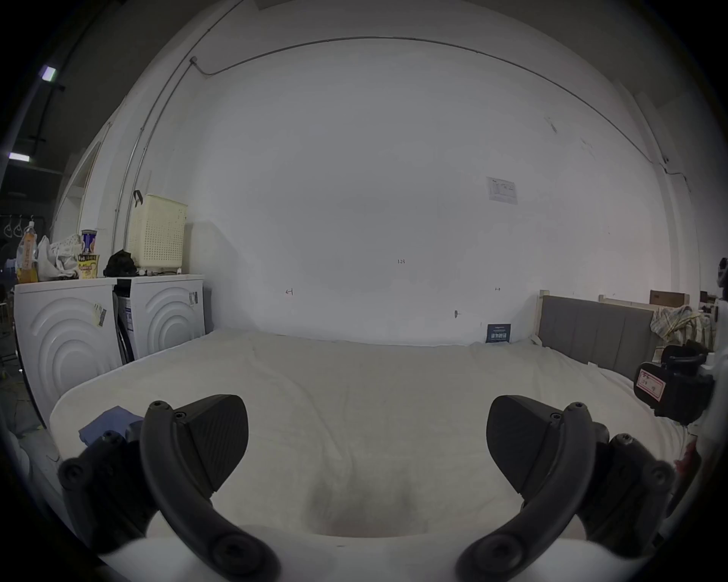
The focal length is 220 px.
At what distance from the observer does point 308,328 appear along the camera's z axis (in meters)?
1.237

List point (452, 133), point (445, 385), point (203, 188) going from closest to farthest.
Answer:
1. point (445, 385)
2. point (452, 133)
3. point (203, 188)

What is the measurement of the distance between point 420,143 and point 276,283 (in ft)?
4.138

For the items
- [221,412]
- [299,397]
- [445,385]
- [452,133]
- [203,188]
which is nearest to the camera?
[221,412]

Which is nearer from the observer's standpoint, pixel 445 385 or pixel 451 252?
pixel 445 385

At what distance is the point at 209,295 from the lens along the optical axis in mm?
1288

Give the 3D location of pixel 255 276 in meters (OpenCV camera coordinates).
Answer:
(-0.684, -0.097, 1.250)

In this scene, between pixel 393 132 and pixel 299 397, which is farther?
pixel 393 132

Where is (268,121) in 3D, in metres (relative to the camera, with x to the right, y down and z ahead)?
(-0.714, -1.270, 1.177)

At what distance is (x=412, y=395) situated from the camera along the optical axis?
0.600 m

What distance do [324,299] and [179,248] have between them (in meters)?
1.099

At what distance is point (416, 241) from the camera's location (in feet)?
3.836

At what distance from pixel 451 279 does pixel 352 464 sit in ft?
3.496

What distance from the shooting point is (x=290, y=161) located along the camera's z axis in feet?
3.895

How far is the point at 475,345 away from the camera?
1.086m

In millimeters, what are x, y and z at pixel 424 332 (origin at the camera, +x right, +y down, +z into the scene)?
(342, 235, 1191)

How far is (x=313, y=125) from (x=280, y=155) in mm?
312

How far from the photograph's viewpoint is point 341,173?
3.846 ft

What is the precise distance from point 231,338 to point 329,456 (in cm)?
88.2

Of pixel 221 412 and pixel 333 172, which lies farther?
pixel 333 172

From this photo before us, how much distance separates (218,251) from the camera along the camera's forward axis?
1.263 m

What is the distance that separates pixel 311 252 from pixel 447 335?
928mm

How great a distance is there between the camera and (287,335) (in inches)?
49.22
